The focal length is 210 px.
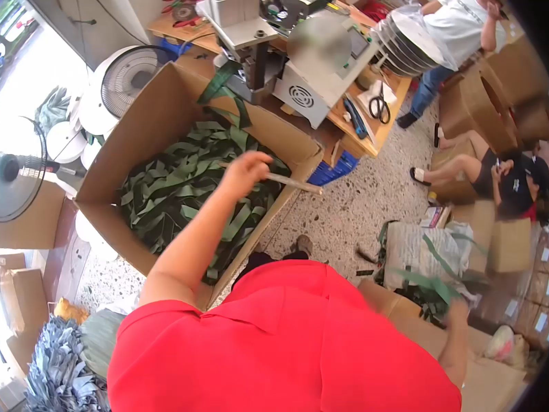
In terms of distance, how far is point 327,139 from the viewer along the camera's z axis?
72.3cm

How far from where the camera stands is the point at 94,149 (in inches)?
30.93

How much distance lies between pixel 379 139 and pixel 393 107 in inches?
6.71

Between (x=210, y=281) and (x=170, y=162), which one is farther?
(x=170, y=162)

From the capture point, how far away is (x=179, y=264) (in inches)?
12.14

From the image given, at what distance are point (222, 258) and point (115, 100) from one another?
0.837m

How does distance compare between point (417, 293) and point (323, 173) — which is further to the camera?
point (417, 293)

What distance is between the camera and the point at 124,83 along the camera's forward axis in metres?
0.643

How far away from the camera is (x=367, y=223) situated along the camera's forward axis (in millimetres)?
1413

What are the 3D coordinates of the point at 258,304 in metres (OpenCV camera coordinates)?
(-0.016, 0.104, 0.208)

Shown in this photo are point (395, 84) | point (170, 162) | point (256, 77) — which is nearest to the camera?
point (256, 77)

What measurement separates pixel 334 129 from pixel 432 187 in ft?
4.345

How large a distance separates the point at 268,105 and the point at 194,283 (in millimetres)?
548

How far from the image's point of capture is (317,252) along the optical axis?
4.459ft

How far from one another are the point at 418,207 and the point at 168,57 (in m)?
2.031

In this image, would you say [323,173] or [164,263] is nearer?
[164,263]

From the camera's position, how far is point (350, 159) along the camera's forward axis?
75.9 centimetres

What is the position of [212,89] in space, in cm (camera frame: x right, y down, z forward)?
(-19.0, -37.8, 58.6)

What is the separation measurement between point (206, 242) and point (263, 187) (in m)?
0.573

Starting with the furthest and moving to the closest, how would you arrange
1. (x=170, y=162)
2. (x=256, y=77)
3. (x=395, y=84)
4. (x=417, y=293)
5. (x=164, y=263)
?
(x=417, y=293)
(x=170, y=162)
(x=395, y=84)
(x=256, y=77)
(x=164, y=263)

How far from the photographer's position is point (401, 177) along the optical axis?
150.4cm

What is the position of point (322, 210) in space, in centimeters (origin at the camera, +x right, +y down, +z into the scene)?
(32.0, 3.1, 137.7)

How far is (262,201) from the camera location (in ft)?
2.913
